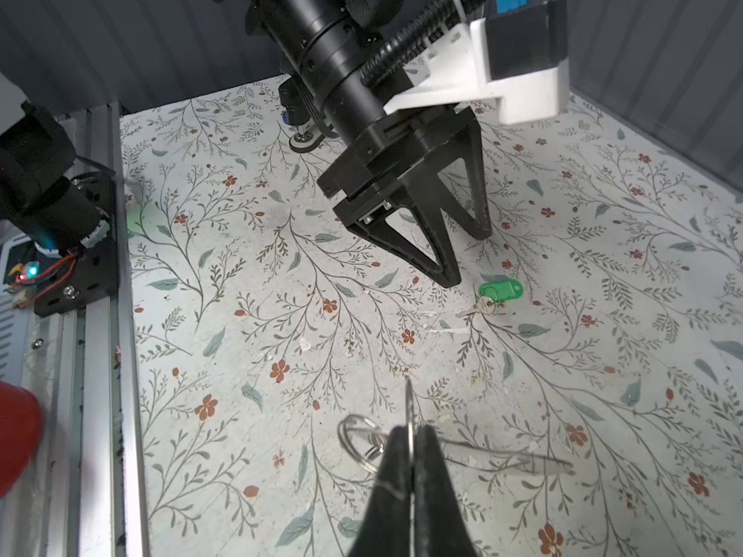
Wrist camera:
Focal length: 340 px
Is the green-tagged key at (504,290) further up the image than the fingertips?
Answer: yes
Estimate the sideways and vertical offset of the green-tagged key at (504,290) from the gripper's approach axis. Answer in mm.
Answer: 100 millimetres right; 114 millimetres down
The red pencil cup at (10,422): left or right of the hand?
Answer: left
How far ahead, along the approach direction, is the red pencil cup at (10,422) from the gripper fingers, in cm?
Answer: 12.2 centimetres
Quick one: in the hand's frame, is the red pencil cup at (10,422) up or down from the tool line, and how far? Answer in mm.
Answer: 144 millimetres down
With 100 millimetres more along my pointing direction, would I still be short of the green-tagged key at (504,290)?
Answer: yes
